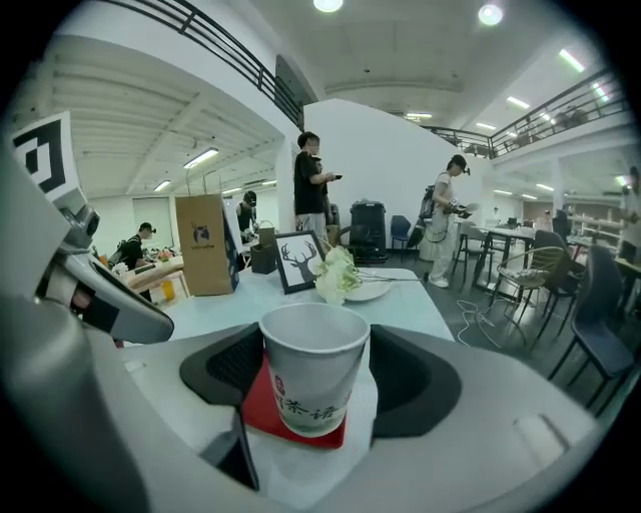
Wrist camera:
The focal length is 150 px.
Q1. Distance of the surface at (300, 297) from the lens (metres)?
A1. Estimated at 0.361m.

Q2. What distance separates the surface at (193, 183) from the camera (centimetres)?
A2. The camera is 376.4cm from the surface at (193, 183).

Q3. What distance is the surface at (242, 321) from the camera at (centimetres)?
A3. Roughly 27.4cm.

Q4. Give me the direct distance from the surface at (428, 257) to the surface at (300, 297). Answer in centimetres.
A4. Somewhere around 280.4cm.

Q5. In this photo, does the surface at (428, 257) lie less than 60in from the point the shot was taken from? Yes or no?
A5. no

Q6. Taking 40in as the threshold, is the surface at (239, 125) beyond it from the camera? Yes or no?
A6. yes

